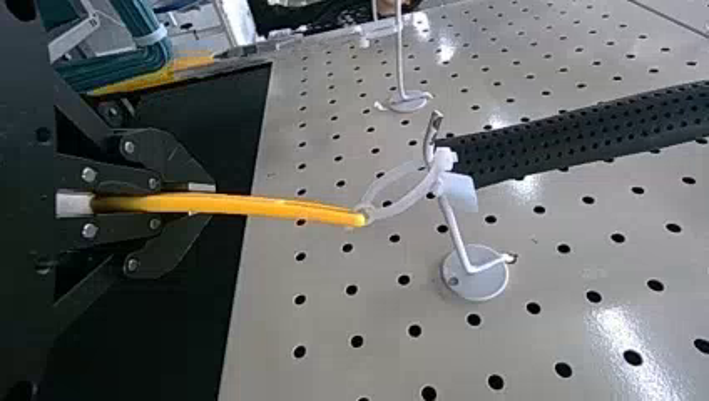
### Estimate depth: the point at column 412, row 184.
24.6 centimetres

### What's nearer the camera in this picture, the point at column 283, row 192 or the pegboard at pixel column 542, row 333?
the pegboard at pixel column 542, row 333

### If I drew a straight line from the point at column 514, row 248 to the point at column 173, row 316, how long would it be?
19.9 centimetres

